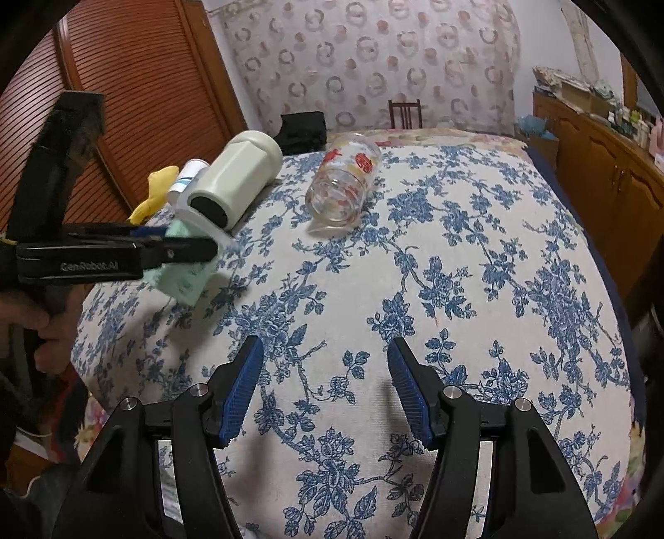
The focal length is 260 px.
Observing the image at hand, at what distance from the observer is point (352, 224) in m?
0.24

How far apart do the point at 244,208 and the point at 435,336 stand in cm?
24.3

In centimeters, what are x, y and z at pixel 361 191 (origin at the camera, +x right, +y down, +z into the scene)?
(3.3, -7.7, 22.5)

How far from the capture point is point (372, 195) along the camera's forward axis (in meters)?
0.27

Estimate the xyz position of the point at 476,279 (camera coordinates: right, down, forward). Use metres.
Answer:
(0.110, 0.003, 0.164)

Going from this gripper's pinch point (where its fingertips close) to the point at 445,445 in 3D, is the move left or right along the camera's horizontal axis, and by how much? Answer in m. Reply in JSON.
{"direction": "right", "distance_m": 0.032}

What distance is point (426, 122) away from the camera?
1.60 metres

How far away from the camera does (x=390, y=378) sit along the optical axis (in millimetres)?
135

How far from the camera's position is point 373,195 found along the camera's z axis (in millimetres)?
271

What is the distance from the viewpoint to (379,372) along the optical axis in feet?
0.46

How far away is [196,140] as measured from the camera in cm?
97.6

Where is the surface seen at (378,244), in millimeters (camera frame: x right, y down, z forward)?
(45, -26, 213)

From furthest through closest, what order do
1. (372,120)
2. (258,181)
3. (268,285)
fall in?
(372,120) → (258,181) → (268,285)

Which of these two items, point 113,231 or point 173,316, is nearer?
point 113,231

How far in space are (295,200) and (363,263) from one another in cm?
14.2

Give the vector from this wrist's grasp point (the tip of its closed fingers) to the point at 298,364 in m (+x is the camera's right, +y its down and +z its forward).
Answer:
(-0.018, 0.020, 0.026)

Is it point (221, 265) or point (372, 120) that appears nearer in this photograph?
point (221, 265)

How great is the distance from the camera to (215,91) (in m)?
0.99

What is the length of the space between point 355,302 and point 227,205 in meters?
0.18

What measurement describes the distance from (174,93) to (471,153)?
1201 mm

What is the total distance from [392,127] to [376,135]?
29.34 inches

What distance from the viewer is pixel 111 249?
88 millimetres

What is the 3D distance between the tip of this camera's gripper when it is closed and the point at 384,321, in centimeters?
5.0

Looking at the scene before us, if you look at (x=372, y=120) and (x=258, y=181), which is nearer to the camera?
(x=258, y=181)

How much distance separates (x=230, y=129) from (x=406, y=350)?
57.95 inches

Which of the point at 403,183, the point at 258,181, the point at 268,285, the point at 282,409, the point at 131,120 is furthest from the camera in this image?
the point at 131,120

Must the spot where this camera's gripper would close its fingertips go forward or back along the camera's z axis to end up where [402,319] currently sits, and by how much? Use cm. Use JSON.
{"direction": "forward", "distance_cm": 3.0}
